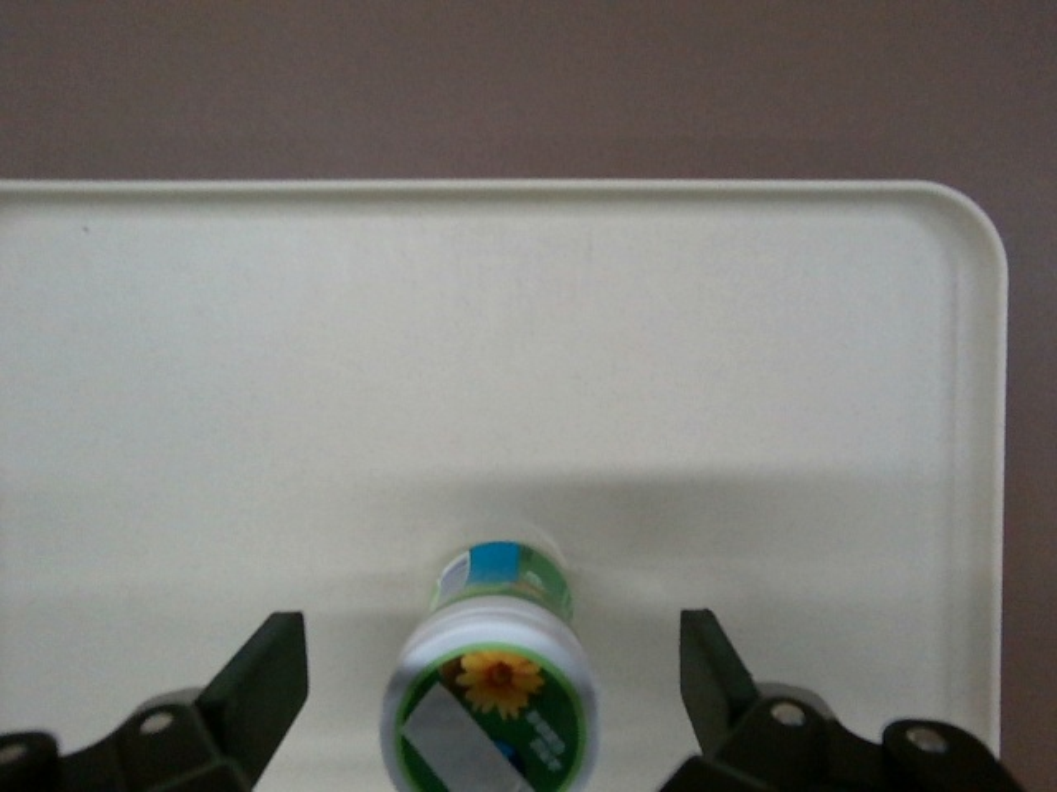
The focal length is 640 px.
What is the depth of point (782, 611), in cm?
24.0
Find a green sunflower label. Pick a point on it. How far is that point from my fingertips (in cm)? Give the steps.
Where the fingertips would meet: at (496, 615), depth ≈ 15.5 cm
Green sunflower label: at (489, 718), depth ≈ 15.2 cm
Ahead = object depth - fingertip depth = 15.2 - 15.5 = -0.3 cm
Right of the fingertips ≈ -0.1 cm
Down from the fingertips ≈ 2.4 cm
Straight-line distance = √(ahead² + right² + down²) = √((-0.3)² + (-0.1)² + 2.4²) = 2.4 cm
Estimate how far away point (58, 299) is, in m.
0.230
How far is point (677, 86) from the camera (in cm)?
23.4
